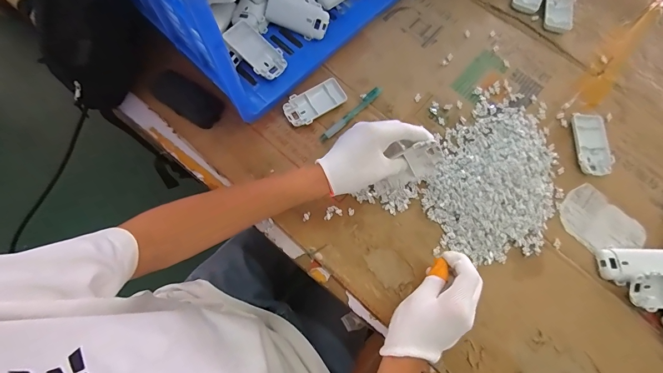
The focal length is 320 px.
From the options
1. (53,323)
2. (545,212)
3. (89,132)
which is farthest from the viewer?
(89,132)

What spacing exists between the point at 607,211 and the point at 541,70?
0.783ft

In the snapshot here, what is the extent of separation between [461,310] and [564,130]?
13.71 inches

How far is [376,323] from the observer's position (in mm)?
430

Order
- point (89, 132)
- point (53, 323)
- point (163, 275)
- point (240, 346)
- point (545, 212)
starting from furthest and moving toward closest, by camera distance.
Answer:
point (89, 132) → point (163, 275) → point (545, 212) → point (240, 346) → point (53, 323)

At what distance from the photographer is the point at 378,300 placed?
0.435 meters

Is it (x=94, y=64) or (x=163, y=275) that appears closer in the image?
(x=94, y=64)

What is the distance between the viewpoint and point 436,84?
51.5 cm

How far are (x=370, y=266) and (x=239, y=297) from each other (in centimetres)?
21.4

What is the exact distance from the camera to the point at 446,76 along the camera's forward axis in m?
0.522

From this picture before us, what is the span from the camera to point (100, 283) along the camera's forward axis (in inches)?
12.57

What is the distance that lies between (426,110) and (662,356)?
0.442 metres

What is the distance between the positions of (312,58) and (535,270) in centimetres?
44.5

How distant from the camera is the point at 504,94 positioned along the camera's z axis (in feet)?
1.671

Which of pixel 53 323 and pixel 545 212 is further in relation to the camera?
pixel 545 212

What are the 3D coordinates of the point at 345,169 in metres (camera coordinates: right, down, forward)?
(0.017, -0.020, 0.382)

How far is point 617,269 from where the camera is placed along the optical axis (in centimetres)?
42.6

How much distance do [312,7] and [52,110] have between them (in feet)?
4.561

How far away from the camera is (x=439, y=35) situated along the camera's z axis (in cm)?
54.3

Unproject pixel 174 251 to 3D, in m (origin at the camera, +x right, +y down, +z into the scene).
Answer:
(-0.188, 0.078, 0.387)

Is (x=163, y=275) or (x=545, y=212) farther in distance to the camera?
(x=163, y=275)

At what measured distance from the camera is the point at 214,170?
48.2 cm

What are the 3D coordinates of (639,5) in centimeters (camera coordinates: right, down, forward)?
(53.7, -31.5, 56.3)
